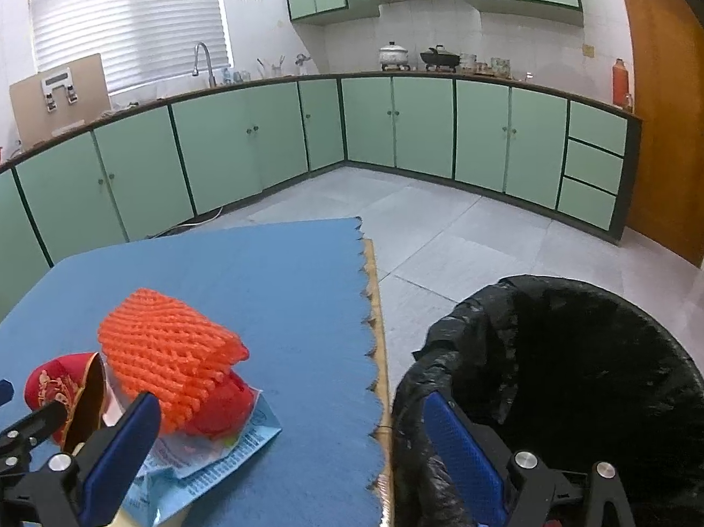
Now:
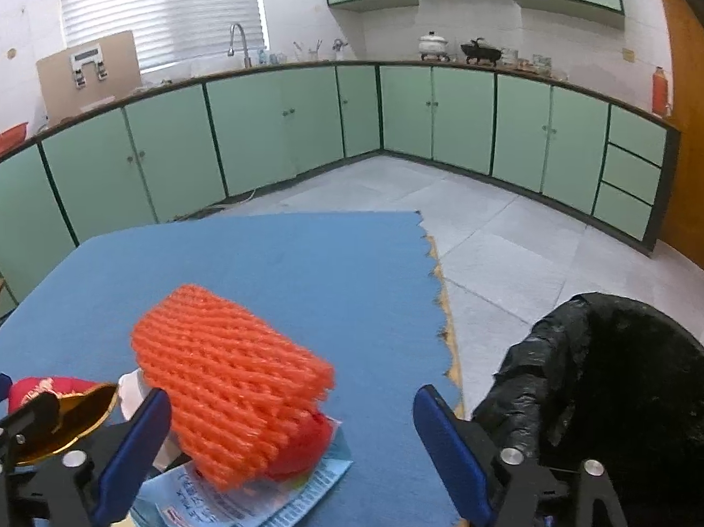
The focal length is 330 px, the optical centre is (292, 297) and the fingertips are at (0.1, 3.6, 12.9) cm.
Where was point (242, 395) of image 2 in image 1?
[172, 360]
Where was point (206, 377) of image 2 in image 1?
[149, 351]
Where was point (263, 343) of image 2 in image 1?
[189, 323]
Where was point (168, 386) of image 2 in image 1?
[123, 361]
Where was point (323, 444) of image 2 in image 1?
[246, 407]
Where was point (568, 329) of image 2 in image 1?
[488, 308]
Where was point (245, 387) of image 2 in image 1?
[175, 354]
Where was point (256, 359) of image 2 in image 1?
[183, 334]
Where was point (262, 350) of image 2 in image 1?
[188, 327]
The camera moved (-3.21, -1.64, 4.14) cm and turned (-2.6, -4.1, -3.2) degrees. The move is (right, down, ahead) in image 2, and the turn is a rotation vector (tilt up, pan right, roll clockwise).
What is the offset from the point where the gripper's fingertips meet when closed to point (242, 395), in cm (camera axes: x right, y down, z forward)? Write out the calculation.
Same point in image 1: (172, 360)
Lens distortion: small
Without the rotation = (172, 360) rotated by (2.6, 4.1, 3.2) degrees = (196, 337)
Shift in y = 337 - 395 = -58 px
Pixels from centre = 337 - 297 = 40 px
Depth = (focal length * move down - pixels from centre * move ahead) / shift = (330 * (-1.64) - 40 * 4.14) / (-58) = (-541.2 - 165.6) / (-58) = -706.8 / (-58) = 12.2 cm
Right of the camera: about -1.9 cm
Down from the camera: about 3.8 cm
Offset = (right, down, depth) - fingertips = (-1.9, 3.8, 12.2) - (0.1, 3.6, 12.9) = (-2.0, 0.2, -0.7) cm
Between the fingers? maybe
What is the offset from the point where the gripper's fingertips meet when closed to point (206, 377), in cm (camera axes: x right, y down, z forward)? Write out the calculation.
Same point in image 1: (149, 351)
Lens distortion: small
Without the rotation = (149, 351) rotated by (2.6, 4.1, 3.2) degrees = (175, 327)
Shift in y = 327 - 377 = -50 px
Pixels from centre = 327 - 297 = 30 px
Depth = (focal length * move down - pixels from centre * move ahead) / shift = (330 * (-1.64) - 30 * 4.14) / (-50) = (-541.2 - 124.2) / (-50) = -665.4 / (-50) = 13.3 cm
Right of the camera: about -3.6 cm
Down from the camera: about 3.4 cm
Offset = (right, down, depth) - fingertips = (-3.6, 3.4, 13.3) - (0.1, 3.6, 12.9) = (-3.7, -0.2, 0.4) cm
Between the fingers? maybe
